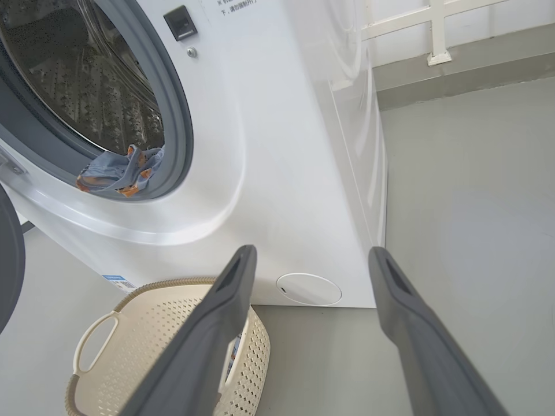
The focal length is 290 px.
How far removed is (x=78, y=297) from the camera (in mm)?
859

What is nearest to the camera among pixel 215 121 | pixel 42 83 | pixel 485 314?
pixel 215 121

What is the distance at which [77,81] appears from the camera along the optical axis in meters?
0.558

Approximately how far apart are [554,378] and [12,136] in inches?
31.56

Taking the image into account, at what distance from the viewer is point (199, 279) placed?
0.508 meters

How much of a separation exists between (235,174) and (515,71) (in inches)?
35.49

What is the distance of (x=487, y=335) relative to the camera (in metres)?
0.371

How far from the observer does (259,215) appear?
36.0 cm

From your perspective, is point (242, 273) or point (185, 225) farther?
point (185, 225)

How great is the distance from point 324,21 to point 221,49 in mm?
103

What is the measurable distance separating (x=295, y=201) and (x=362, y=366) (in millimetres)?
290

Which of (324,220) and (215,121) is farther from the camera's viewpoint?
(324,220)

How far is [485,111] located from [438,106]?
142 mm

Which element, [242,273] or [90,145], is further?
[90,145]

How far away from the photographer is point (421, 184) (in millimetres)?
631

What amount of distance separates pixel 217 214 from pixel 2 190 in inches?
13.82

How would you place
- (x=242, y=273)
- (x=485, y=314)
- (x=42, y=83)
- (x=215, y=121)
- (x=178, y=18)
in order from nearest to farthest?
(x=242, y=273) < (x=178, y=18) < (x=215, y=121) < (x=485, y=314) < (x=42, y=83)

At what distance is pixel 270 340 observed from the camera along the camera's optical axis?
1.693 ft

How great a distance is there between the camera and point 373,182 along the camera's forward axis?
46.7cm

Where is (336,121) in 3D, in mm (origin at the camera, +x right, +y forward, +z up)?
(59, 276, 87)

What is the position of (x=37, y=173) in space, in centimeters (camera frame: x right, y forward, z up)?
(-38.0, 46.8, 5.5)

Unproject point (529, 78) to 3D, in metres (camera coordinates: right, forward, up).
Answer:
(0.728, 0.721, 0.375)

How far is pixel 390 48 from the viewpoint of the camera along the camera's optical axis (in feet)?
3.082
